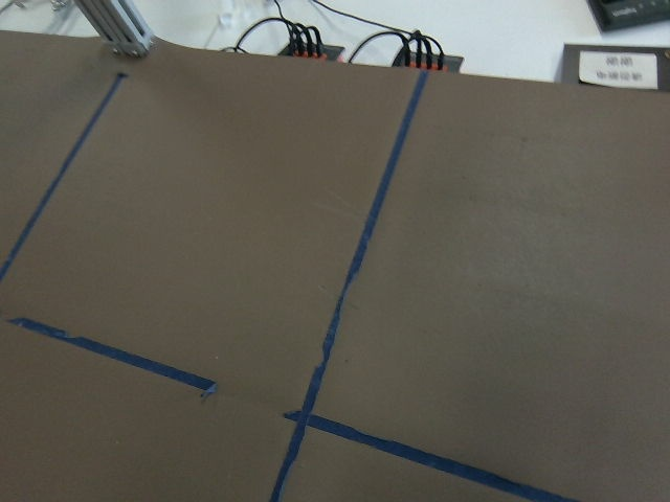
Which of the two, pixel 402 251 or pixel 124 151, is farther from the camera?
pixel 124 151

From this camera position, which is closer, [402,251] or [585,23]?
[402,251]

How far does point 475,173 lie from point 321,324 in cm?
21.6

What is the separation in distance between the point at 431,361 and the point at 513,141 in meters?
0.241

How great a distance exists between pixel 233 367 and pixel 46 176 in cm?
36.4

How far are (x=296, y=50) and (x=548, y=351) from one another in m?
0.519

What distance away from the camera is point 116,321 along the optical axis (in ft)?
1.621

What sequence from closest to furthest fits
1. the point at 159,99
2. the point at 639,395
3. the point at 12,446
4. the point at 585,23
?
the point at 639,395 < the point at 12,446 < the point at 159,99 < the point at 585,23

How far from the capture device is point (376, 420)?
16.00 inches

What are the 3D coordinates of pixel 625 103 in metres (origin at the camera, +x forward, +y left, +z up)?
(0.486, -0.291, 0.148)

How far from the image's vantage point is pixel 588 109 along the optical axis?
49.1 cm

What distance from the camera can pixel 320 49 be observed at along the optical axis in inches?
26.58

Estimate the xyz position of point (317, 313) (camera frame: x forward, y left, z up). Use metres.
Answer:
(0.456, 0.018, -0.060)

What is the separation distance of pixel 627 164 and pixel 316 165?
306mm

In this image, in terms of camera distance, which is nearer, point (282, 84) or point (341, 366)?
point (341, 366)

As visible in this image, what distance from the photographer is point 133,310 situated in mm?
496

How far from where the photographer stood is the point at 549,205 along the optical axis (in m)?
0.458

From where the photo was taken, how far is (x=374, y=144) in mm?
525

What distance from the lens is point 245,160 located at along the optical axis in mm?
549

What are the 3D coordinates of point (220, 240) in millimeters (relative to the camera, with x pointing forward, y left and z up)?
(512, 123, 10)

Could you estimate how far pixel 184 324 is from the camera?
1.570ft

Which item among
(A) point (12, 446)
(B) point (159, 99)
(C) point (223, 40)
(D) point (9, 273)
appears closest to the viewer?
(A) point (12, 446)

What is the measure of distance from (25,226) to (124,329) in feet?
0.675
